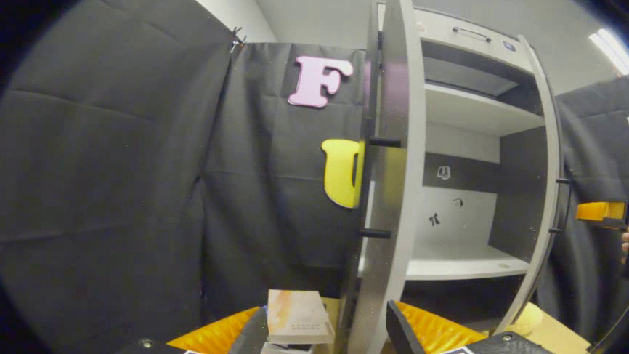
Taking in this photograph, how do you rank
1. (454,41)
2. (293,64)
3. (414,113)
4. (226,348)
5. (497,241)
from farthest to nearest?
(293,64)
(497,241)
(454,41)
(414,113)
(226,348)

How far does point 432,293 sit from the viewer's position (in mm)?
646

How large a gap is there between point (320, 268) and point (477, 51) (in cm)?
106.1

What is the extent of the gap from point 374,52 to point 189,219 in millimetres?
895

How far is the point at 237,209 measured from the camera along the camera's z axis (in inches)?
36.29

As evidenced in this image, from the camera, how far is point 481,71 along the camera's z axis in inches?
19.81

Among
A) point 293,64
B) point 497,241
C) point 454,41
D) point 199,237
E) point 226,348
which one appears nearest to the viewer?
point 226,348

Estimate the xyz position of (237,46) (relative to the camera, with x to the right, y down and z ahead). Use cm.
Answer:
(-42.5, -82.6, 103.9)

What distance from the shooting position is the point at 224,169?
36.75 inches

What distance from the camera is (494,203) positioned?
66.1 centimetres

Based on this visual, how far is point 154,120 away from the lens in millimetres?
666

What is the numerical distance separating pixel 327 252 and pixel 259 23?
2.323m

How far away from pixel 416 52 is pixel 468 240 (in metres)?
0.780

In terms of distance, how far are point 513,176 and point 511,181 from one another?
0.021 meters

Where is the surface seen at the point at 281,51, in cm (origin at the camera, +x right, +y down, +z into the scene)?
(-17.5, -75.5, 104.9)

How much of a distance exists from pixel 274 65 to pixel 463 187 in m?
1.042

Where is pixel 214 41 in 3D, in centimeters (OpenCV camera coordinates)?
(-50.4, -78.8, 90.8)

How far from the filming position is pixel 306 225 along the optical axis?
938mm

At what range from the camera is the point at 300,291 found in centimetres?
76.0

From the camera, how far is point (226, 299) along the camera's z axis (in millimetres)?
880

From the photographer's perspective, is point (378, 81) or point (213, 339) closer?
point (213, 339)

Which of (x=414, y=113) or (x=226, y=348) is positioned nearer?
(x=226, y=348)

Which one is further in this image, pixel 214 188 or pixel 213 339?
pixel 214 188
